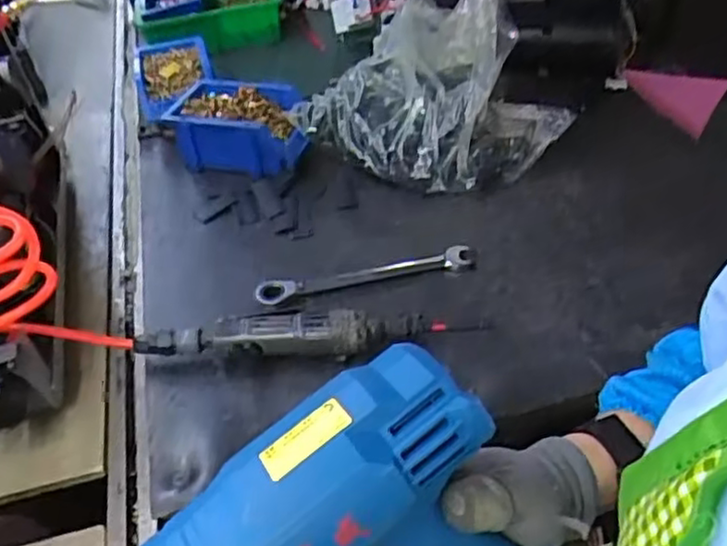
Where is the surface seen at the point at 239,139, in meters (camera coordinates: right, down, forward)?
(-0.152, -0.163, 0.857)

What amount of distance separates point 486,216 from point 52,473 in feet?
1.667

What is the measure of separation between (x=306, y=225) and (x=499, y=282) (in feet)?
0.787

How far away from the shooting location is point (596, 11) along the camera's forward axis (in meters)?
0.877

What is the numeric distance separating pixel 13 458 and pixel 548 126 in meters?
0.668

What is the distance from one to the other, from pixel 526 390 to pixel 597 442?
180mm

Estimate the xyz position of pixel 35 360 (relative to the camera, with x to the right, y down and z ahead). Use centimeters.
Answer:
(-28.2, 7.5, 60.5)

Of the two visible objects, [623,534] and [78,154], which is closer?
[623,534]

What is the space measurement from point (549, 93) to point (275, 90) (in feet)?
1.189

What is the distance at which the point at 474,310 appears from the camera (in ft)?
2.228

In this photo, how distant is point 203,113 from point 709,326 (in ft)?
2.178

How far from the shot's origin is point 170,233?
84.2 centimetres

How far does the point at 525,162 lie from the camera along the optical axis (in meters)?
0.838

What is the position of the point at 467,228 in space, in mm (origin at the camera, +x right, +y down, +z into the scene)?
(115, -49, 775)

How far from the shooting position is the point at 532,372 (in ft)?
2.071

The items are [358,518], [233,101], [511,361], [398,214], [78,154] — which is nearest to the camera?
[358,518]

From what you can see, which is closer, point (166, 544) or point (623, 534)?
point (166, 544)

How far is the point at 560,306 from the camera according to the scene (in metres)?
0.686

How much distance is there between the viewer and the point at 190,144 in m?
0.911

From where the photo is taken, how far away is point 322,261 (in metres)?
0.771

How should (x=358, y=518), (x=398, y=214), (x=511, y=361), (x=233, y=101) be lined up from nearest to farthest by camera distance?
(x=358, y=518) < (x=511, y=361) < (x=398, y=214) < (x=233, y=101)

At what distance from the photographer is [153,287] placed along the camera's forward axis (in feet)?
2.533

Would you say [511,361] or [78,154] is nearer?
[511,361]
